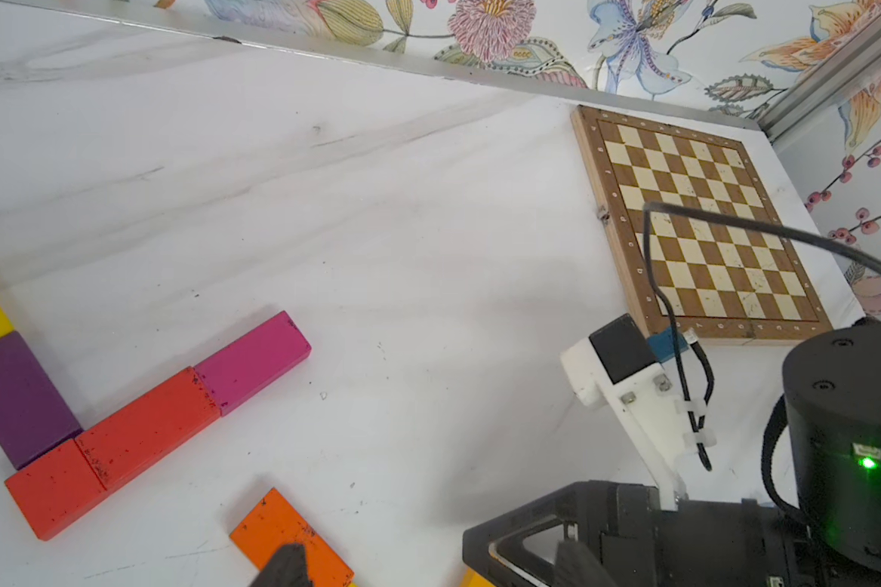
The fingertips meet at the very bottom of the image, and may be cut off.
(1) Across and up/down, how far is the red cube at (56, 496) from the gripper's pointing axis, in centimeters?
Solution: left 17.2 cm, down 9.6 cm
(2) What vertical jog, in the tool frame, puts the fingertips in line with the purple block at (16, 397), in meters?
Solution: down 0.066 m
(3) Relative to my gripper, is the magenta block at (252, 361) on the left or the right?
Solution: left
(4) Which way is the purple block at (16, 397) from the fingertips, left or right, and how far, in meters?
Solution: left 0.199 m
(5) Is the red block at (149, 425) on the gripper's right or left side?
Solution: left
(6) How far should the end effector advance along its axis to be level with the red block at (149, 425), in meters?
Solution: around 0.137 m
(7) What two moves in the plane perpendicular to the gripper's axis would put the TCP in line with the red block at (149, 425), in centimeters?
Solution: left 14.3 cm, down 8.7 cm
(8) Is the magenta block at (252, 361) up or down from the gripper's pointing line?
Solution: down
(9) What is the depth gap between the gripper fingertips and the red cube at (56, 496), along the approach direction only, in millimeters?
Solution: around 104 mm
